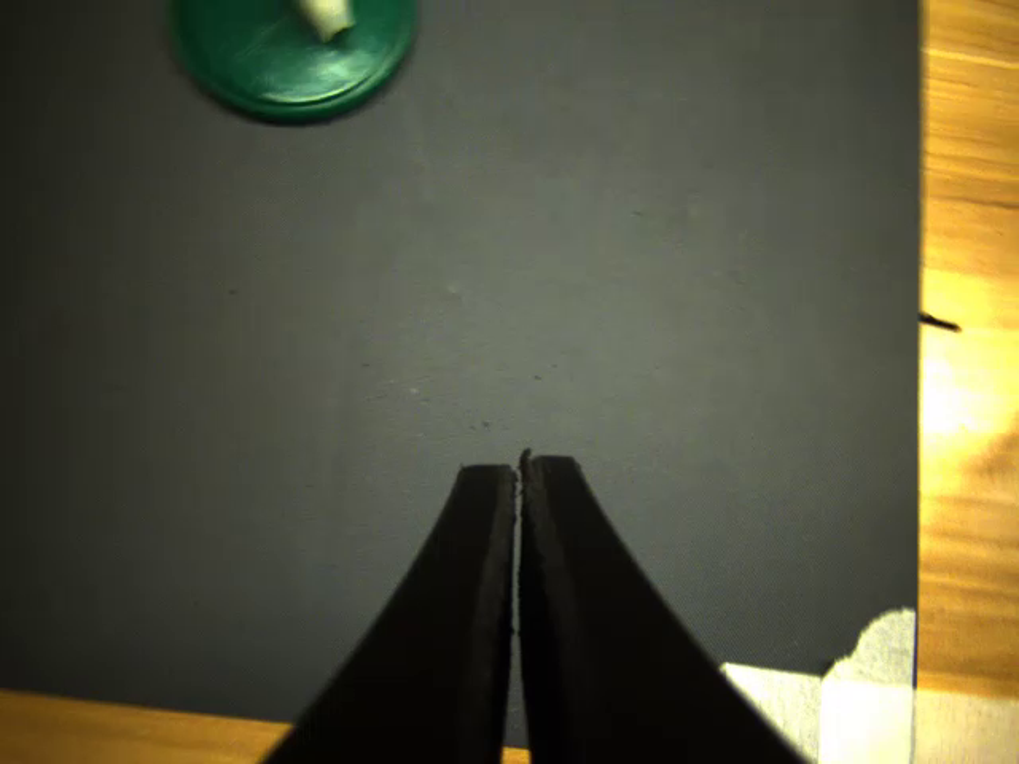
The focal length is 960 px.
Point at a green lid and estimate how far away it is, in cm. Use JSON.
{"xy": [257, 54], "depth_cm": 32.6}
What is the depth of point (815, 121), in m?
0.34
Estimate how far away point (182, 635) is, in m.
0.31
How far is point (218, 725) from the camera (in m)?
0.31
